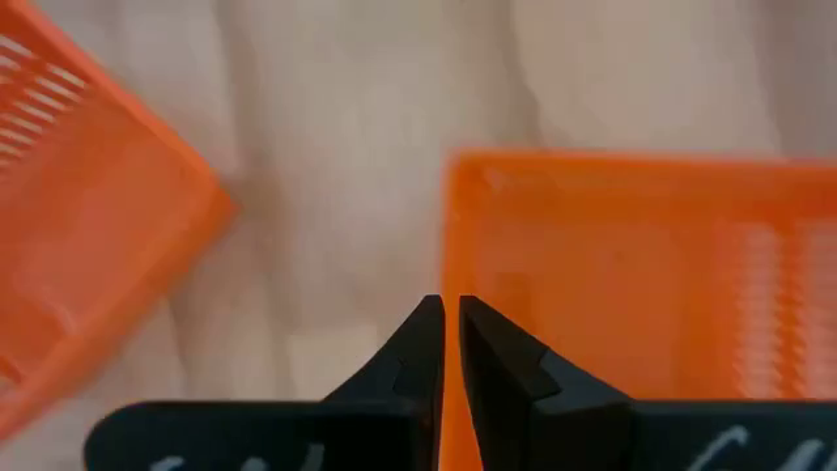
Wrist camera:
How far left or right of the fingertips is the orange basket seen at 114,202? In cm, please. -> It's 15.1cm left.
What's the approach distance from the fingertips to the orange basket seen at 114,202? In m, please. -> Still 0.092m.
